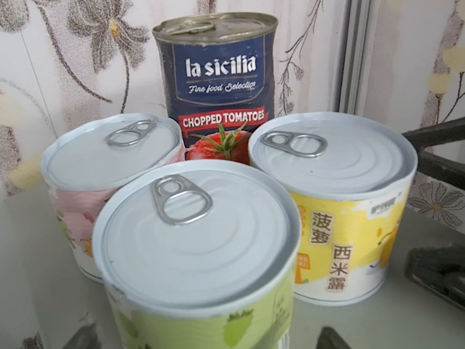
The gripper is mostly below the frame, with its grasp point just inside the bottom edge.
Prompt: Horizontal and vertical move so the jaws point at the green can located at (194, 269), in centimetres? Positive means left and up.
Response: 0.3, 1.3

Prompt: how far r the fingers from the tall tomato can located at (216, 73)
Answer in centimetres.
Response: 11.5

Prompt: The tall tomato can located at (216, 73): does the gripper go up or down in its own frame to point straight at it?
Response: up

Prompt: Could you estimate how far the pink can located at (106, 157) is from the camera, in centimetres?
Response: 16.2

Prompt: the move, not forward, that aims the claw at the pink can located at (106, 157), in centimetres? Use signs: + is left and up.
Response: 5.0, 1.5

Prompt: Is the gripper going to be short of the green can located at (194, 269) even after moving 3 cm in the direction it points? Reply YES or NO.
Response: NO

